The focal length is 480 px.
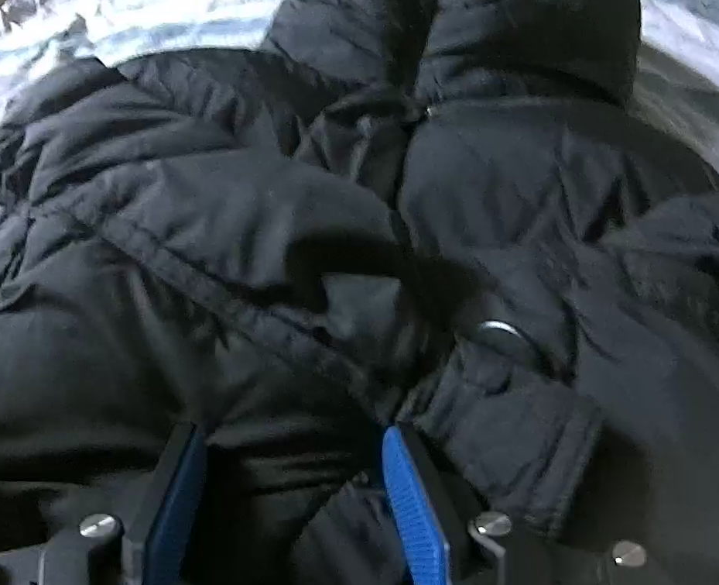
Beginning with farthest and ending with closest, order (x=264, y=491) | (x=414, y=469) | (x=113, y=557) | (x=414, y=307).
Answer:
(x=414, y=307) > (x=264, y=491) > (x=414, y=469) > (x=113, y=557)

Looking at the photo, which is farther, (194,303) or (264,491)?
(194,303)

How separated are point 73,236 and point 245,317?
0.079m

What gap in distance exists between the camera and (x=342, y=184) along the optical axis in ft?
0.543

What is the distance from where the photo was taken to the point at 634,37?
28.8cm

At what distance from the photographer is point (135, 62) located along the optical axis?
296mm

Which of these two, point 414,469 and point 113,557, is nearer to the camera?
point 113,557

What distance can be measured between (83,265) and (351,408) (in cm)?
10.1

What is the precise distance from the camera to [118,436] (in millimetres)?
123

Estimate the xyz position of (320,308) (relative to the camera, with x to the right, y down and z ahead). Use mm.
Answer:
(-12, 5, 139)

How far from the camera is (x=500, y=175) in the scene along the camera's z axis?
0.220 metres

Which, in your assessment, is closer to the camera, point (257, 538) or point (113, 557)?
point (113, 557)

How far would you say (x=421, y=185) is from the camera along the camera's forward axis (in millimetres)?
230

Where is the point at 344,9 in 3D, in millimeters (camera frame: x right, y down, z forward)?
(-4, -206, 305)

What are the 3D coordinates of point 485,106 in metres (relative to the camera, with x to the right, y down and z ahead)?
(0.075, -0.106, 0.253)

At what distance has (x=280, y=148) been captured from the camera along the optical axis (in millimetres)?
248

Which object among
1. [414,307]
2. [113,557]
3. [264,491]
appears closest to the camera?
[113,557]

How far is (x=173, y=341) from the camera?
0.134 meters

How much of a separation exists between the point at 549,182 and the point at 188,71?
234mm

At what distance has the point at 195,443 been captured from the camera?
10.2 cm

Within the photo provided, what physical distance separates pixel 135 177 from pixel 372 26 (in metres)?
0.216

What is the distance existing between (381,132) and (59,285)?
17.7 centimetres

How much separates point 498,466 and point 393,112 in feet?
0.675
